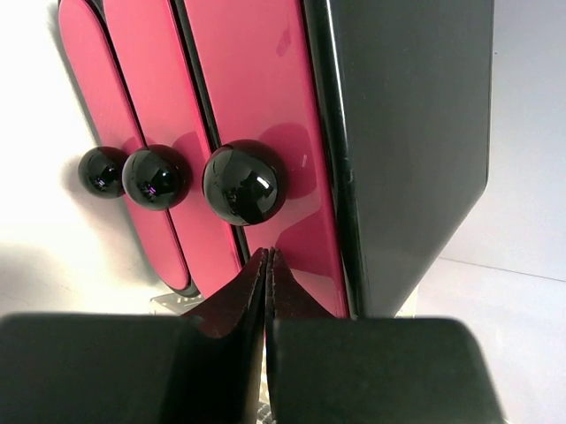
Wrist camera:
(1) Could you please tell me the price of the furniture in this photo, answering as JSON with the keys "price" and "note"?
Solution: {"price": null, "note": "The price can't be determined from the photo."}
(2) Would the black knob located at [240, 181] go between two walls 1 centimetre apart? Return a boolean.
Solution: False
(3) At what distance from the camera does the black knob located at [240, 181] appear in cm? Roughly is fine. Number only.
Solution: 11
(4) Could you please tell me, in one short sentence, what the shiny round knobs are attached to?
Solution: The knobs are on the fronts of the pink drawer-like panels.
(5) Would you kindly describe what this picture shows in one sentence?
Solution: A close-up view from a gripper shows a dark piece of furniture with glossy pink drawer-like fronts and round black knobs, set against a pale background, with the dark gripper at the bottom edge.
